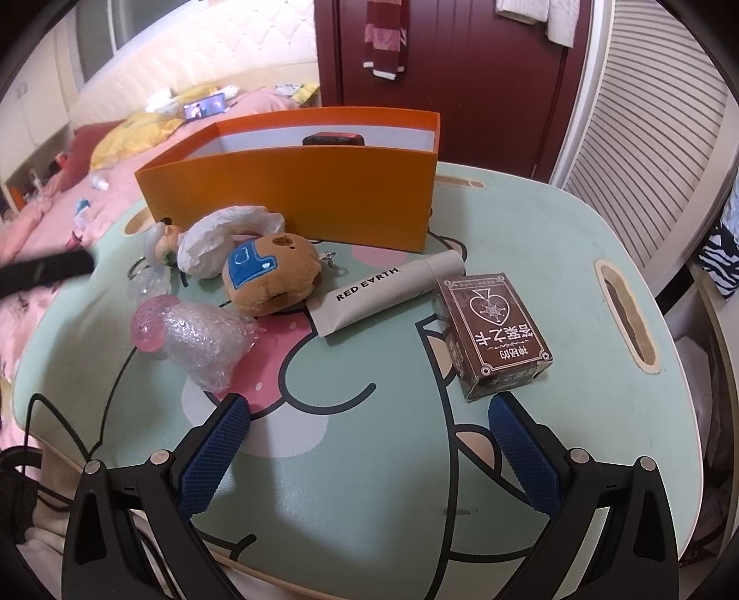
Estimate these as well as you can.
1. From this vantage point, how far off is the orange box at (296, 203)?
About 162 millimeters.
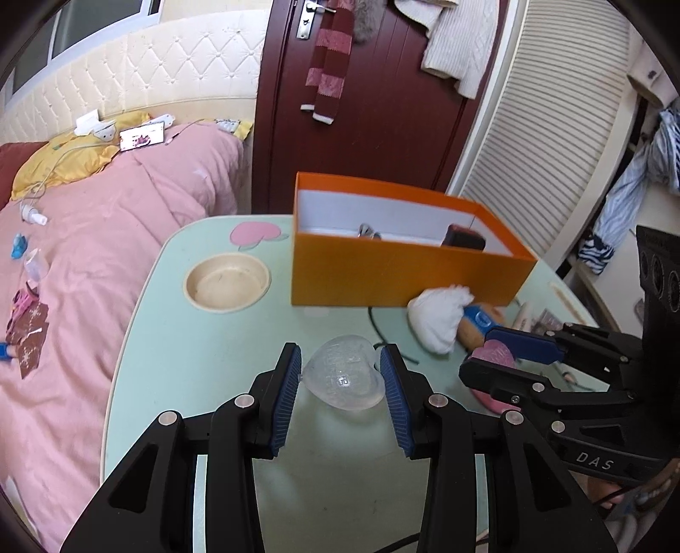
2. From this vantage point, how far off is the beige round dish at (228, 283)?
About 228 millimeters.
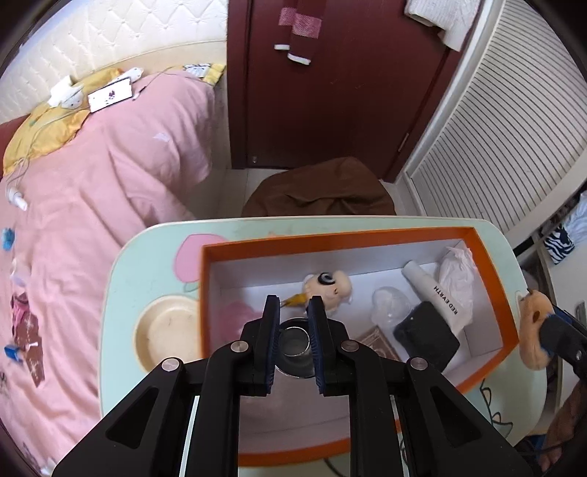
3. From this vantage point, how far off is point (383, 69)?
About 542 millimeters.
